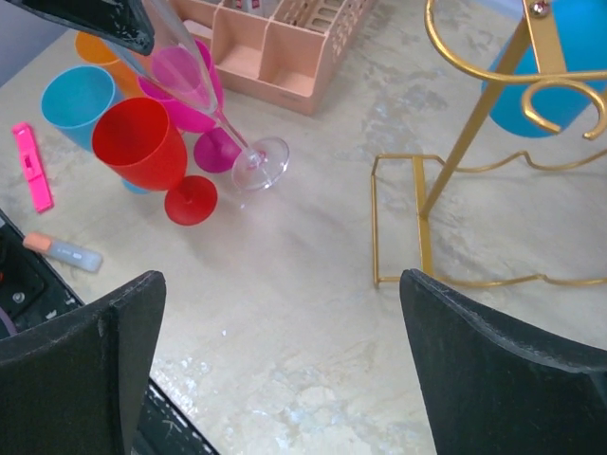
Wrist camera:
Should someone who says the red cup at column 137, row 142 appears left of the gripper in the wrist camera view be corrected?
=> No.
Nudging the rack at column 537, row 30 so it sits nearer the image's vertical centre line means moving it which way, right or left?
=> Left.
